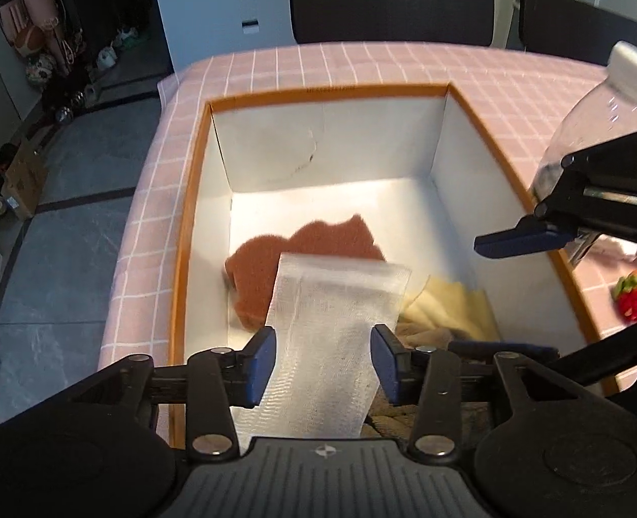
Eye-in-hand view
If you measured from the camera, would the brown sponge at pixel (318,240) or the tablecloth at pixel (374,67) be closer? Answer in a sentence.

Between the brown sponge at pixel (318,240) and the tablecloth at pixel (374,67), the one closer to the camera is the brown sponge.

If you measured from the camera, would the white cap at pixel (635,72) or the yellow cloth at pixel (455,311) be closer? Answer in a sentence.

Between the white cap at pixel (635,72) and the yellow cloth at pixel (455,311), the one closer to the camera is the white cap.

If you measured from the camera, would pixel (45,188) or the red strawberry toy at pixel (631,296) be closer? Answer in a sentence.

Between pixel (45,188) and the red strawberry toy at pixel (631,296), the one closer to the camera is the red strawberry toy at pixel (631,296).

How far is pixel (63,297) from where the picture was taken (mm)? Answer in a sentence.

From where the picture was taken, pixel (63,297) is about 1126 millimeters away.

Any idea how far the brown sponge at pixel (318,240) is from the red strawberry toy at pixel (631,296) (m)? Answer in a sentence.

As the crow flies, the brown sponge at pixel (318,240) to the red strawberry toy at pixel (631,296) is 0.289 meters.

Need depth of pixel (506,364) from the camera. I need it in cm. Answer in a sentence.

The distance between the lens and pixel (506,364) is 8.7 centimeters.

